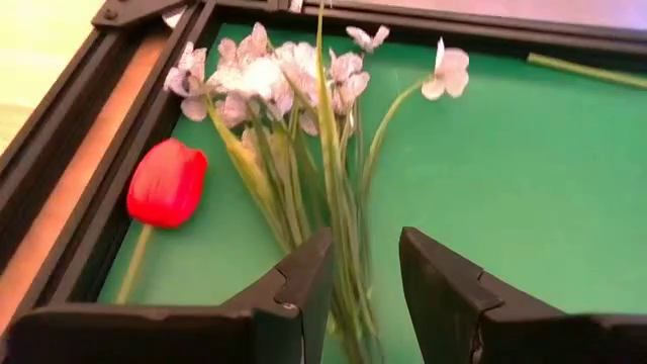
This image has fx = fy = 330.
As the camera sees it, on which side, right or left, is the red tulip seen at [166, 182] free to be touched without a sideways swipe also catching the white spray seen at [265, 75]?
left
Treating the picture as a map oriented with south at the top, which is further south: the red tulip seen at [166, 182] or the white spray seen at [265, 75]?
the white spray
Using pixel coordinates with the origin at the top-left corner, does the white spray seen at [265, 75] have a larger x value than the red tulip seen at [166, 182]?
yes
